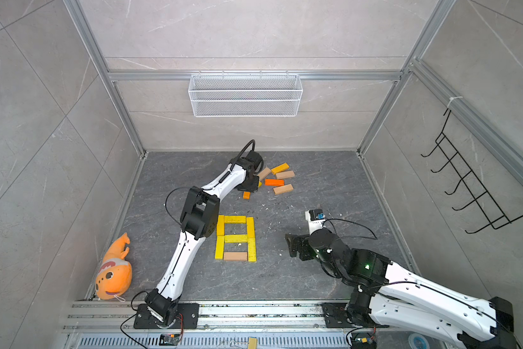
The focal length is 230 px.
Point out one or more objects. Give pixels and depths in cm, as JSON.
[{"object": "lime yellow block long", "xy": [238, 238], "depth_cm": 91.3}, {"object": "tan wooden block", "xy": [227, 256], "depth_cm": 86.9}, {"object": "lime yellow block short", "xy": [250, 221], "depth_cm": 96.0}, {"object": "orange block flat", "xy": [267, 182], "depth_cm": 109.1}, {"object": "white wire mesh basket", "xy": [210, 98], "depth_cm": 89.8}, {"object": "orange plush toy", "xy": [113, 278], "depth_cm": 74.0}]
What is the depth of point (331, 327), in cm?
72.9
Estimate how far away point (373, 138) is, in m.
1.18
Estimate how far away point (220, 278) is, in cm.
82.8
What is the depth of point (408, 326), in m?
0.56
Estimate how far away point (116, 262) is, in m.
0.79
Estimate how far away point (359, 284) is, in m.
0.51
